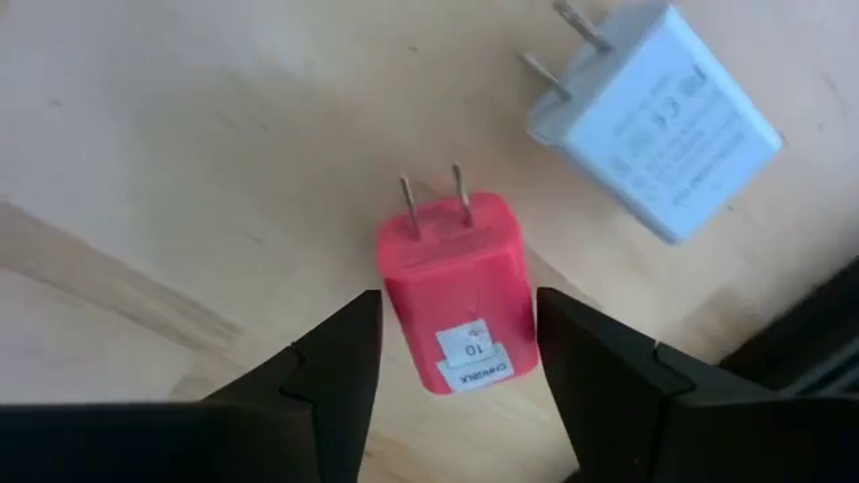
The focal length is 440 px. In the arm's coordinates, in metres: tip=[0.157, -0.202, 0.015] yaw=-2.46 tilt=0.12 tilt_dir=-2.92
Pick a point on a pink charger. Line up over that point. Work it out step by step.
Pink charger: pixel (451, 291)
Going straight down, the gripper lands at: (468, 312)
Error right in the image ~ -0.005 m
Error up in the image ~ 0.009 m
Image right, in the arm's axes = (cos(yaw), sin(yaw)) = (cos(-2.46), sin(-2.46)) = (-0.777, -0.630)
Image up, in the arm's axes = (-sin(yaw), cos(yaw)) = (0.630, -0.777)
Move = error right * image right + error up * image up = -0.005 * (-0.777, -0.630) + 0.009 * (0.630, -0.777) = (0.010, -0.004) m
Goal = tip + move = (0.157, -0.202) + (0.010, -0.004) = (0.167, -0.206) m
Distance to move = sqrt(0.010**2 + (-0.004)**2) = 0.011 m
Lined up already (within 0.02 m)? 0.011 < 0.02, so yes
